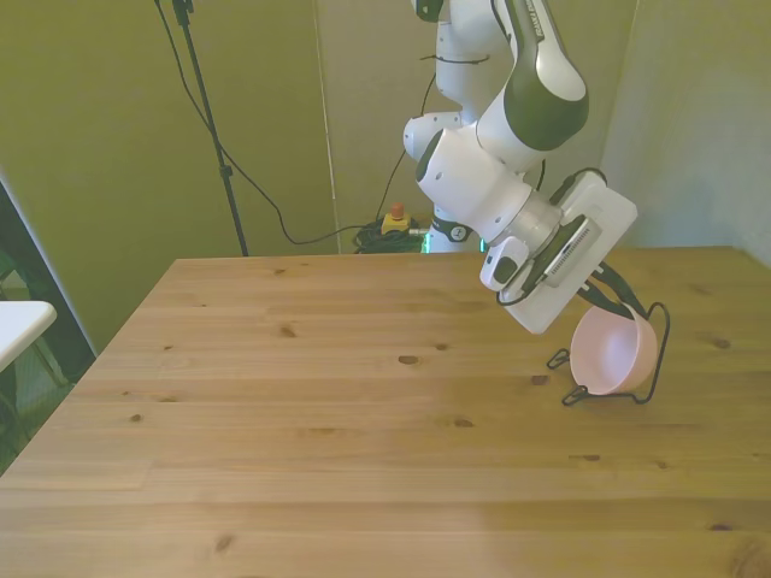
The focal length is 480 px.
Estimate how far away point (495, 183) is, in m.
0.550
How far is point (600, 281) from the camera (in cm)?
58.9
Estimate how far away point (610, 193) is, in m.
0.567
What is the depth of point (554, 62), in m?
0.521
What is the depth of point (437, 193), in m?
0.565
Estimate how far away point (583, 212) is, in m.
0.574
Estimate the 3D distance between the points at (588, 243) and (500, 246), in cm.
10.7
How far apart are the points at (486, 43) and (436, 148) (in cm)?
23.5
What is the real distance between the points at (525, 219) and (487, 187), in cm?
5.8
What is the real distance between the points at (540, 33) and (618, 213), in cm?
23.0
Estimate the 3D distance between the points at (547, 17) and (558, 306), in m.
0.351
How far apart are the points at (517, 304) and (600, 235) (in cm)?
12.8
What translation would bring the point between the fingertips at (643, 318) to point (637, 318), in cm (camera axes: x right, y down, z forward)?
-1.3, -0.1, -1.1
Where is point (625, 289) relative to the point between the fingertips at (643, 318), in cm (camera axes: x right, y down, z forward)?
-3.0, -3.7, -1.5
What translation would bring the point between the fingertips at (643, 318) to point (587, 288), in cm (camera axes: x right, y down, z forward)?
-7.7, -3.8, -1.3
